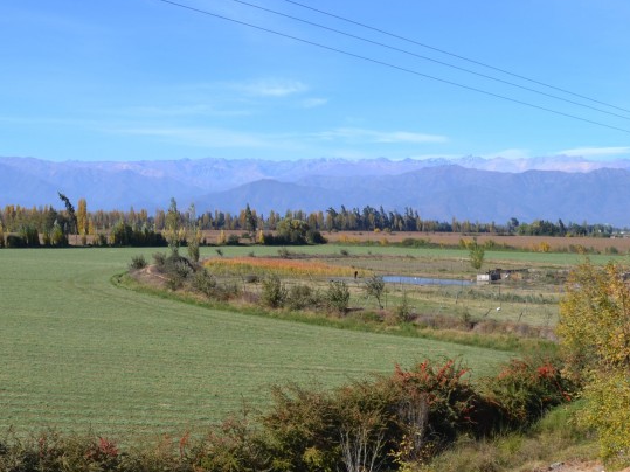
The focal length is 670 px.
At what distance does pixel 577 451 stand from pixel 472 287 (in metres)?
42.5

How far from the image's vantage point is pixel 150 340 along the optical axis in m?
30.4

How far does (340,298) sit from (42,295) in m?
21.6

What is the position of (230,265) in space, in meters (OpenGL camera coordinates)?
(-9.21, -3.27, -71.47)

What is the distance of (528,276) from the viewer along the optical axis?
240ft

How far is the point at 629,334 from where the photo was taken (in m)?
16.3

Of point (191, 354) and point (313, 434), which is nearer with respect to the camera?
point (313, 434)

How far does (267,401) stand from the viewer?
20.8 meters

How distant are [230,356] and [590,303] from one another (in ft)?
44.5

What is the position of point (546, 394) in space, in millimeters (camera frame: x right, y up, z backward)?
(7322, -5130, -22828)

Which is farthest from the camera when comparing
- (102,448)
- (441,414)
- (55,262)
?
(55,262)

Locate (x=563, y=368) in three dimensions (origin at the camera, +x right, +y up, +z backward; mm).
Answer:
(7606, -4151, -22121)

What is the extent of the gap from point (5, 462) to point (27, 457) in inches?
17.1

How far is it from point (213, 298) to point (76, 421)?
27865 millimetres

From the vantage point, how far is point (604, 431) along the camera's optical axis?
15.8 meters

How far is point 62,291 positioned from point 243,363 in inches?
1086

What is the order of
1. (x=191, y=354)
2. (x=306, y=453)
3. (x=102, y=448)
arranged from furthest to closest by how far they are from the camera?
(x=191, y=354) → (x=306, y=453) → (x=102, y=448)

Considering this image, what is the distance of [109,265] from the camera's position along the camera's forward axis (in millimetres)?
72189

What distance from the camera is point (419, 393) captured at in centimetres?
1857

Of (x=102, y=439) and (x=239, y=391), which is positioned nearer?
(x=102, y=439)

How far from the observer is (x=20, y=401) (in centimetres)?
1876

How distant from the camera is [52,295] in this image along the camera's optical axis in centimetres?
4605

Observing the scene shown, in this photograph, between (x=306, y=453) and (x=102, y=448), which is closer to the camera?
(x=102, y=448)
